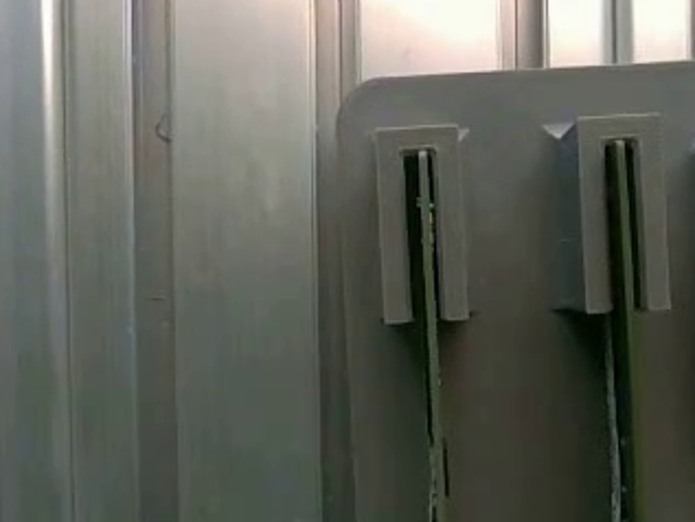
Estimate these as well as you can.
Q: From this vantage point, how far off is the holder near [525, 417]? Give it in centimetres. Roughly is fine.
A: 17
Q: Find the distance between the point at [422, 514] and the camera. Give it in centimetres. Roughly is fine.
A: 18
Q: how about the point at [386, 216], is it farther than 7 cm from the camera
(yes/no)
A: yes
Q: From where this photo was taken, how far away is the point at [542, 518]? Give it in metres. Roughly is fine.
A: 0.17
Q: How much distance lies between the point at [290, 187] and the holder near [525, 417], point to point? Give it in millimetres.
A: 69
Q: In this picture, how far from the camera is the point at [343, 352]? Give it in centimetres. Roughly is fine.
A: 19
